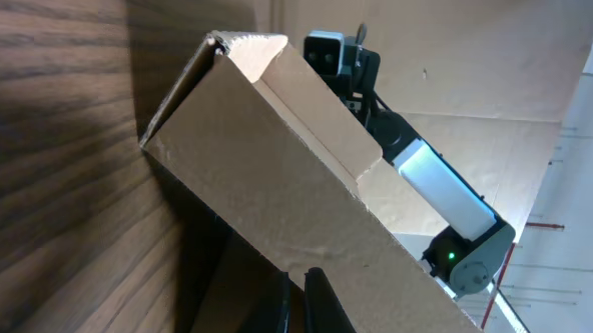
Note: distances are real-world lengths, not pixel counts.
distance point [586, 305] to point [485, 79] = 287.3 centimetres
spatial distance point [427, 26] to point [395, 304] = 92.1 centimetres
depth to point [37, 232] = 6.1 centimetres
